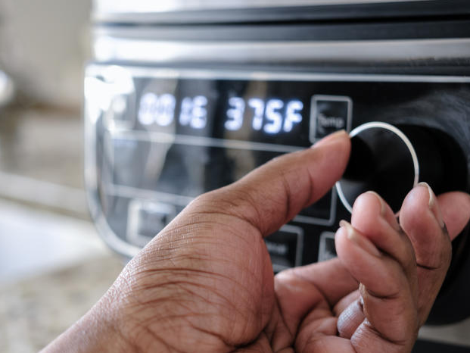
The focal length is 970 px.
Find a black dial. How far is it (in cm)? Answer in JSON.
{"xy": [398, 163], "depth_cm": 38.8}
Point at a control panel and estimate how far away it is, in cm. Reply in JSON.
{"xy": [270, 122], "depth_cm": 43.2}
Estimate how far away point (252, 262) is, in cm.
37.6
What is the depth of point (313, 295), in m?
0.418
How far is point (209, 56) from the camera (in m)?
0.459
